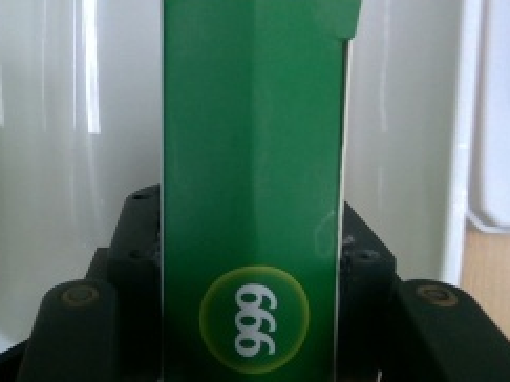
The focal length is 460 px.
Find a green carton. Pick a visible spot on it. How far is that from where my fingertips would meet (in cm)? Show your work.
Where the fingertips would meet: at (230, 234), depth ~ 11.2 cm
Green carton: at (255, 38), depth ~ 6.8 cm
Ahead = object depth - fingertip depth = 6.8 - 11.2 = -4.4 cm
Right of the fingertips ~ 0.0 cm
Down from the fingertips ~ -3.2 cm
Straight-line distance = sqrt(ahead**2 + right**2 + down**2) = sqrt((-4.4)**2 + 0.0**2 + (-3.2)**2) = 5.4 cm
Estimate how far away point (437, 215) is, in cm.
17.0
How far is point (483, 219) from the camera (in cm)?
27.7
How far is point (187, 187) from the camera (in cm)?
7.3
